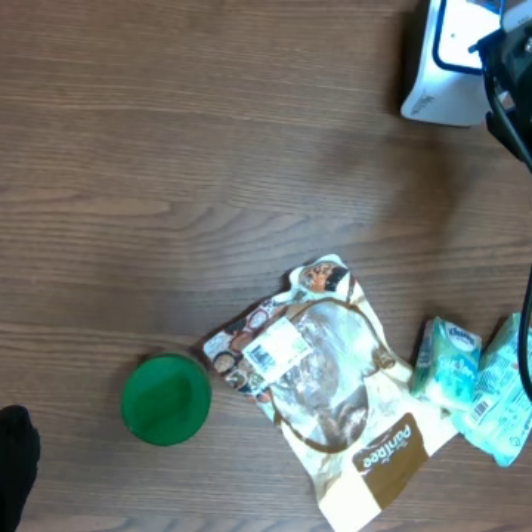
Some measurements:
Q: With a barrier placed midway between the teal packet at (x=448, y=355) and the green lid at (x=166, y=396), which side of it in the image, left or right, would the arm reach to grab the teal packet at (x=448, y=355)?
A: right
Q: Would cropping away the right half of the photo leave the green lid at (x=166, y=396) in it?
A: yes
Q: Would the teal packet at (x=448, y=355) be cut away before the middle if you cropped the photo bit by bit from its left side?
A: no
